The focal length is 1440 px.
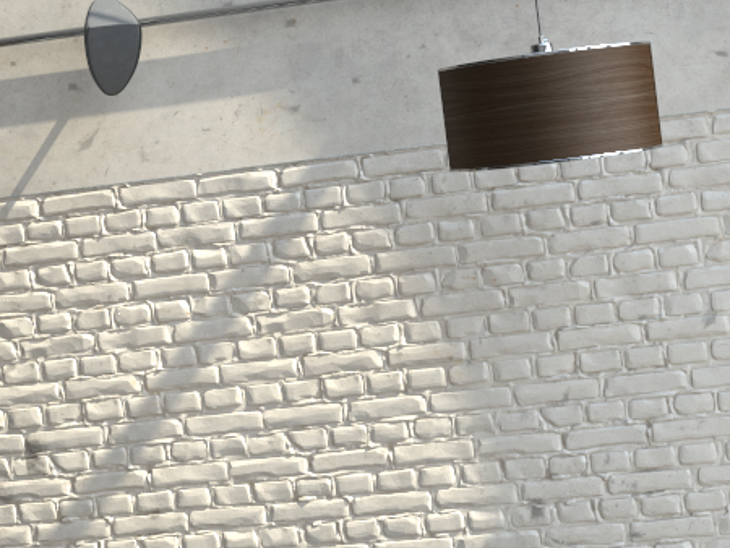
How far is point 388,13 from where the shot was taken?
14.8ft

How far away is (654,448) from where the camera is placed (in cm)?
457

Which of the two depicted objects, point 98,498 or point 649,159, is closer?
point 649,159

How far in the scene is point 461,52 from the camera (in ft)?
14.7

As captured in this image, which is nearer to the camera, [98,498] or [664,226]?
[664,226]

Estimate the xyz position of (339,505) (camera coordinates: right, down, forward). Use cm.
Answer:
(-8, 74, 470)

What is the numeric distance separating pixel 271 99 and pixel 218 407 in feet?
3.35

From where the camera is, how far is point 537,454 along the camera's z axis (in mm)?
4613

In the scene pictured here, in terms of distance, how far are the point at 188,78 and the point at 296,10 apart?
412 mm

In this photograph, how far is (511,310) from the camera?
15.0ft

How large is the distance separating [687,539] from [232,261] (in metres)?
1.68

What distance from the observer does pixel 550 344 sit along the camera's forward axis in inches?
180

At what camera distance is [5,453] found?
4816 mm

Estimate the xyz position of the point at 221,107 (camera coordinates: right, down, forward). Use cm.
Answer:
(-46, -54, 460)

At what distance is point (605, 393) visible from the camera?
15.0ft

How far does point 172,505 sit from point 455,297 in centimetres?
116

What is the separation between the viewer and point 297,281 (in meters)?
4.64

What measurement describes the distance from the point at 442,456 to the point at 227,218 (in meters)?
1.03

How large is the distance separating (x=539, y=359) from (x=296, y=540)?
99 centimetres

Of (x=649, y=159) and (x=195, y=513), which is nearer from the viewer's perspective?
(x=649, y=159)

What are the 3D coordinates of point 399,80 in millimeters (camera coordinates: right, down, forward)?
(110, -614, 4523)
